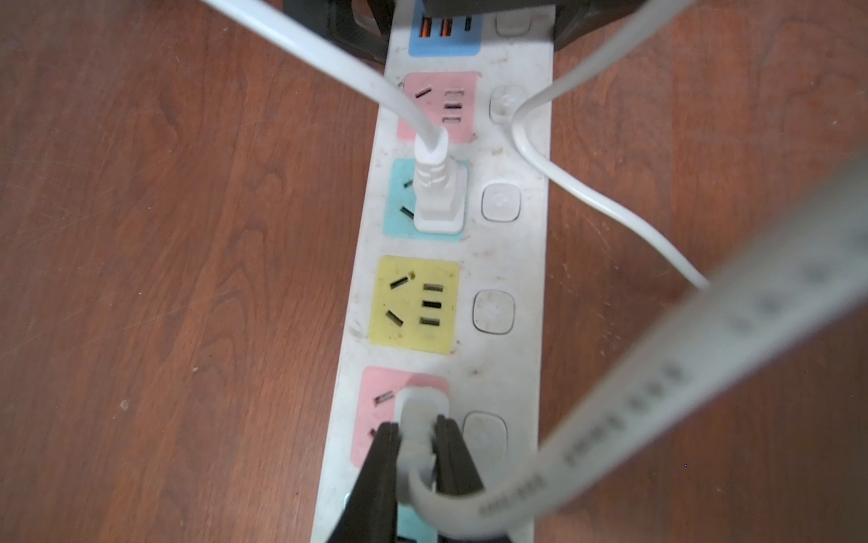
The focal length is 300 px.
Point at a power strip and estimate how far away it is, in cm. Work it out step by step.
Pixel: (444, 308)
Edge pixels: (354, 263), (543, 291)
Apparent span = sqrt((543 - 354)^2 + (291 - 263)^2) = 191 px
Physical span ≈ 7.9 cm
Depth = focal length * physical span / apparent span = 300 * 7.9 / 191 = 12.4 cm
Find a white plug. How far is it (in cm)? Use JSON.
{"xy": [438, 174], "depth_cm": 10.8}
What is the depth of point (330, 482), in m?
0.11
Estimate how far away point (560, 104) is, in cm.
15.9
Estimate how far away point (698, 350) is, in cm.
3.3
